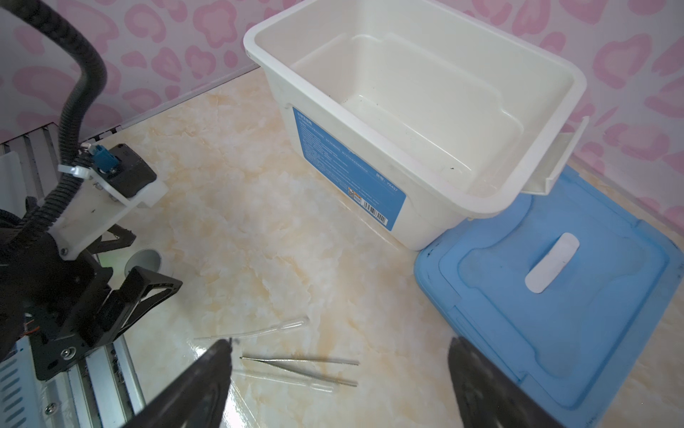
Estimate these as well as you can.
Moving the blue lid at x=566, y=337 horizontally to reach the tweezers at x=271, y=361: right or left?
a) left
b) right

a) left

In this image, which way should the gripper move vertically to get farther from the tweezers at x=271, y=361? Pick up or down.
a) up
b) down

a) up

